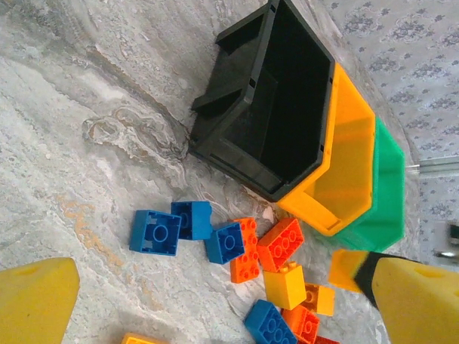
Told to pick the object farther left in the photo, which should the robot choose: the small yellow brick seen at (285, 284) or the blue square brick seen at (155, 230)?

the blue square brick

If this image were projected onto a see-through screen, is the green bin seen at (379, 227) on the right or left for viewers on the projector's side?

right

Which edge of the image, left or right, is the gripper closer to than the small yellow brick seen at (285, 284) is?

left

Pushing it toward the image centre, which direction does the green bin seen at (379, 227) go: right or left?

left

